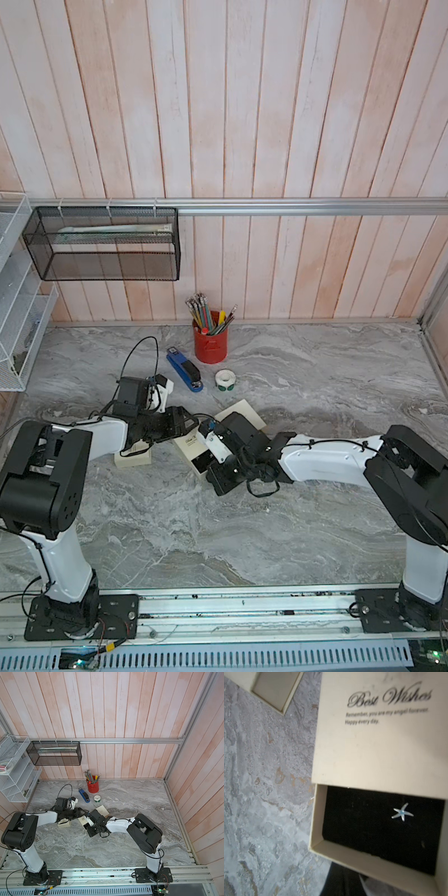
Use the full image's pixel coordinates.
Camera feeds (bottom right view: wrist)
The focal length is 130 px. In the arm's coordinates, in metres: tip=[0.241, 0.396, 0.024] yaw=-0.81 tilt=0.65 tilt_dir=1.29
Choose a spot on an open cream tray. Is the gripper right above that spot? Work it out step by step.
Open cream tray: pixel (274, 687)
Spot straight below the gripper: (348, 849)
Error right in the image ≈ -0.065 m
Error up in the image ≈ 0.134 m
Image right, in the arm's axes = (cos(yaw), sin(yaw)) = (cos(-0.81), sin(-0.81)) = (0.689, -0.724)
Image up, in the arm's axes = (-sin(yaw), cos(yaw)) = (0.724, 0.689)
Move = error right · image right + error up · image up = -0.065 · (0.689, -0.724) + 0.134 · (0.724, 0.689) = (0.052, 0.139) m
New position = tip + move = (0.241, 0.396) + (0.052, 0.139) = (0.293, 0.535) m
Distance to move = √(0.052² + 0.139²) = 0.148 m
Lined up (within 0.02 m)? 0.148 ≥ 0.02, so no
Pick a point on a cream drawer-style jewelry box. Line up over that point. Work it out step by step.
Cream drawer-style jewelry box: pixel (397, 749)
Spot straight below the gripper: (348, 849)
Error right in the image ≈ 0.037 m
Error up in the image ≈ 0.062 m
Image right, in the arm's axes = (cos(yaw), sin(yaw)) = (cos(-0.81), sin(-0.81)) = (0.689, -0.724)
Image up, in the arm's axes = (-sin(yaw), cos(yaw)) = (0.724, 0.689)
Move = error right · image right + error up · image up = 0.037 · (0.689, -0.724) + 0.062 · (0.724, 0.689) = (0.070, 0.016) m
New position = tip + move = (0.241, 0.396) + (0.070, 0.016) = (0.311, 0.412) m
Distance to move = √(0.070² + 0.016²) = 0.072 m
Lined up already (within 0.02 m)? 0.072 ≥ 0.02, so no
